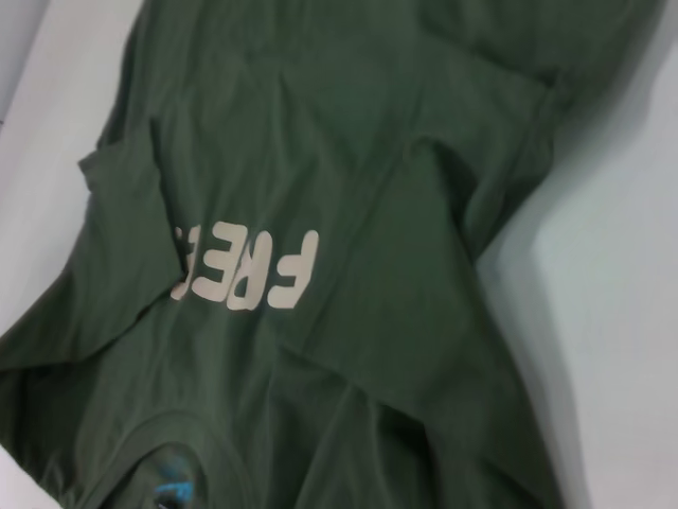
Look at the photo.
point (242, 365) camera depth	38.0 cm
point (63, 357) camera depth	52.0 cm
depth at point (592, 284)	25.6 cm
